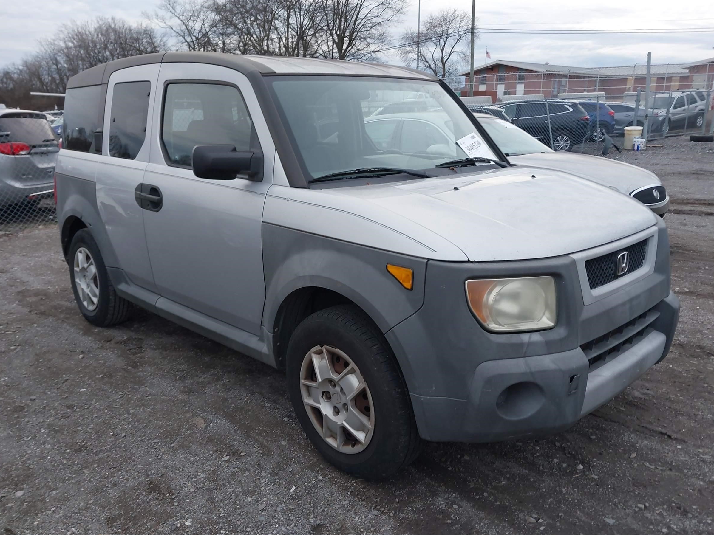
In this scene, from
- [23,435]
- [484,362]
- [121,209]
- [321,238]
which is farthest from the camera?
[121,209]

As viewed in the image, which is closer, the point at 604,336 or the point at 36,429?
the point at 604,336

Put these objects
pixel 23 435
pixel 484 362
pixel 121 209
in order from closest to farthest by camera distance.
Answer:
pixel 484 362, pixel 23 435, pixel 121 209

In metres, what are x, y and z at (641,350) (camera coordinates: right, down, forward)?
(1.41, 0.41, 3.00)

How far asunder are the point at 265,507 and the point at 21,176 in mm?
8745

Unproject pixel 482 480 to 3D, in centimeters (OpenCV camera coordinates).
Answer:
(62, 106, 302)

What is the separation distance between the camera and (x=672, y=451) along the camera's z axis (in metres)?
3.21

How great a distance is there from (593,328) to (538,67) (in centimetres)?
6432

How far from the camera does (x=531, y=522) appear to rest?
106 inches

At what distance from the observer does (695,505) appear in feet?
9.07

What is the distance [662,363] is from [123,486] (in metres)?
3.54

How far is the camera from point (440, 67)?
63.8 metres

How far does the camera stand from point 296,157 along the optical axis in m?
3.15

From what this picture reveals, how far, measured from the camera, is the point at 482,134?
4.12 meters

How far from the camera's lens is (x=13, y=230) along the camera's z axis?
9.76 m

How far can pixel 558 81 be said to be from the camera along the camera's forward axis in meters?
38.0

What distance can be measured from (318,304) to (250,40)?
47.1 meters

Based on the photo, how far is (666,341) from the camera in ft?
10.5

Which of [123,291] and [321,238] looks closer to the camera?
[321,238]

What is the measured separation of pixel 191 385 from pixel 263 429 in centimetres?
86

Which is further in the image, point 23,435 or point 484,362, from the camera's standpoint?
point 23,435

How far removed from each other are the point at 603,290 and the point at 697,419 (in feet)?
4.60

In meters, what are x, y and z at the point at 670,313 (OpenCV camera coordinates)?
(1.66, 0.25, 3.22)
